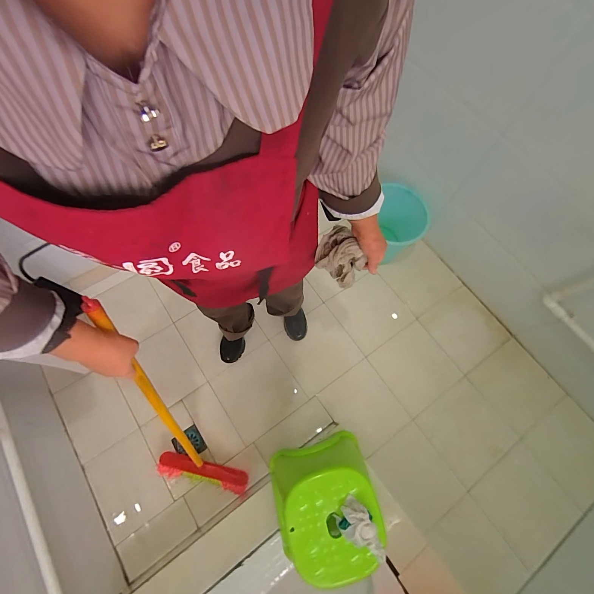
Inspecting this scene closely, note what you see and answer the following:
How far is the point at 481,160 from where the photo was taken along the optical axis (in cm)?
109.5

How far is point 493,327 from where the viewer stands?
1.357 meters

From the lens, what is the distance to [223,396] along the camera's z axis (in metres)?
1.215

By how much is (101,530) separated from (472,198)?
1.840 metres

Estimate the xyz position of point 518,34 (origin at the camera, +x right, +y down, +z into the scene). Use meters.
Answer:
(0.684, -0.808, 0.901)

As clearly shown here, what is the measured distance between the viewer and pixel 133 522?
1062mm

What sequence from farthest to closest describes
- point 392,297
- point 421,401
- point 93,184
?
point 392,297 > point 421,401 > point 93,184

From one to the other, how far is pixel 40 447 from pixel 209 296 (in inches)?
37.81

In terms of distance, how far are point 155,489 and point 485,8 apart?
2.066 m

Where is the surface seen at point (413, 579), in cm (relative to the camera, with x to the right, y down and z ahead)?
(35.4, 85.3, 88.3)

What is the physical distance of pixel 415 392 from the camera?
4.083 feet

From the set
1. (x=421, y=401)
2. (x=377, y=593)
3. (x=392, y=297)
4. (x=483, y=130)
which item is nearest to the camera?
(x=377, y=593)

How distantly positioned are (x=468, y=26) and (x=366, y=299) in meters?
1.058

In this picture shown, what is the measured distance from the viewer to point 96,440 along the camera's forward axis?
3.788ft

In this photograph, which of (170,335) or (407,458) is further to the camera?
(170,335)

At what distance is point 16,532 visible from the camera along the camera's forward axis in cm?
76.2

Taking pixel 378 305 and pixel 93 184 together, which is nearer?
pixel 93 184

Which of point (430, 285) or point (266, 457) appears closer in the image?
point (266, 457)

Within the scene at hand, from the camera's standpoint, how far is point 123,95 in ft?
0.463

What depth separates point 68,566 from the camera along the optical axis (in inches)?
34.06

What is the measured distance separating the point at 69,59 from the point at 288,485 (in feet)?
3.145

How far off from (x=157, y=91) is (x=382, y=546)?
0.873 metres

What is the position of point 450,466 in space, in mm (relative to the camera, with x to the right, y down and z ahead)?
(608, 671, 1154)
